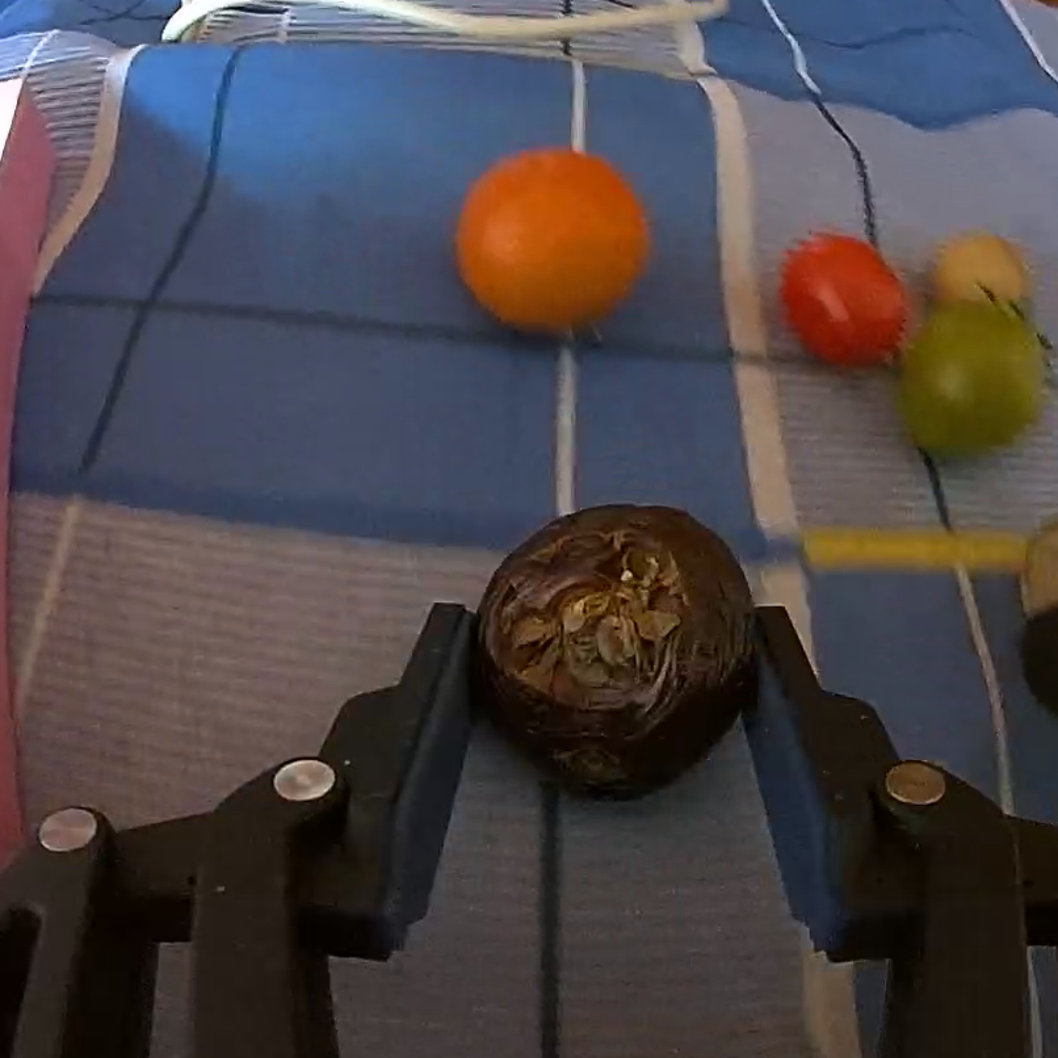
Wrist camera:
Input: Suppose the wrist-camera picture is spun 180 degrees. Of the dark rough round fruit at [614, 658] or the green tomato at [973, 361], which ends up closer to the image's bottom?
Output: the green tomato
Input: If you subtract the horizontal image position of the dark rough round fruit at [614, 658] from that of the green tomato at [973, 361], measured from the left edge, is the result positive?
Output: yes
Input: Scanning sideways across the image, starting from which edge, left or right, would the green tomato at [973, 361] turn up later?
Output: left
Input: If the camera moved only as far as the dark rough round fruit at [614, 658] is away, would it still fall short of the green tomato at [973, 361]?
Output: yes
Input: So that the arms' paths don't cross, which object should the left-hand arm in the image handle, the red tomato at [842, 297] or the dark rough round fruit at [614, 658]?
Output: the dark rough round fruit
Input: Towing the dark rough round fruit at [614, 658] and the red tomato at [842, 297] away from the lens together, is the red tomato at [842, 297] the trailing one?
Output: no
